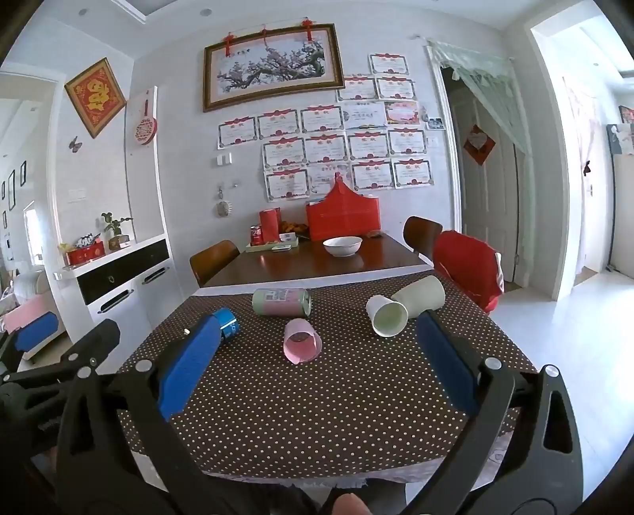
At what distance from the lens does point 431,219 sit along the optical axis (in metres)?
1.514

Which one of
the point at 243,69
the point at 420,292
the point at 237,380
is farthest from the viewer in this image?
the point at 243,69

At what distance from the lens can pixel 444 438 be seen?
0.207m

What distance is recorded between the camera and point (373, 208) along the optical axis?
4.376 feet

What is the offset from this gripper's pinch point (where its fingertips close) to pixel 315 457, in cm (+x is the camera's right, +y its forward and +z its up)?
(-0.4, 8.9, -22.0)

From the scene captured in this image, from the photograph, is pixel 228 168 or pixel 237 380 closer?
pixel 237 380

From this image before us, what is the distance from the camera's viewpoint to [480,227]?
6.613ft

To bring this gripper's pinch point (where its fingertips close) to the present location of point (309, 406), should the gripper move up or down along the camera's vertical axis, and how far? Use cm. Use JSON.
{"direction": "down", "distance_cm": 19.6}

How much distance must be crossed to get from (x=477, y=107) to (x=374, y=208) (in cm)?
158.0

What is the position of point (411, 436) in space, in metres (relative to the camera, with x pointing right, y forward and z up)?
(0.120, 0.227, -0.241)

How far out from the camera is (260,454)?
8.72 inches

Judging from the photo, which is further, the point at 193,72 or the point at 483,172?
the point at 483,172

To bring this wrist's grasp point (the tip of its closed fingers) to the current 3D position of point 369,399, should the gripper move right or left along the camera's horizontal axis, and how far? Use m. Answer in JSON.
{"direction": "right", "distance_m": 0.075}

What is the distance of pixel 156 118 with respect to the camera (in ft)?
4.661

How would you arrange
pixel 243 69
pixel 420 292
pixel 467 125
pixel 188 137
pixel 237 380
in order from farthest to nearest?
1. pixel 467 125
2. pixel 188 137
3. pixel 243 69
4. pixel 420 292
5. pixel 237 380

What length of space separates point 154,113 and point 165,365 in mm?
2134

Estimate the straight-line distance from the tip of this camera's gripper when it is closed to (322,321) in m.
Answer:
0.435

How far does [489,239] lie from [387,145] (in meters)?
1.418

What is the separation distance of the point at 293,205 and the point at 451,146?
3.763 ft

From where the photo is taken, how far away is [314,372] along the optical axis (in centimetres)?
37.8

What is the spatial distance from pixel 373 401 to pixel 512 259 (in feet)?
7.037

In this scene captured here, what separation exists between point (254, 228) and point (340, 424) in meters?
1.278

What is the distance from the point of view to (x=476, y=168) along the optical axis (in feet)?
6.158

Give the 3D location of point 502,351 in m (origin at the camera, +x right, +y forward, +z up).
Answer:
(0.325, 0.311, -0.181)

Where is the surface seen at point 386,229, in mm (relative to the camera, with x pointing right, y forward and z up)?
(443, 1552, 124)

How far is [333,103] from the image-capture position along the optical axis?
1.373 metres

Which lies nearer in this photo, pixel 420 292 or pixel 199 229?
pixel 420 292
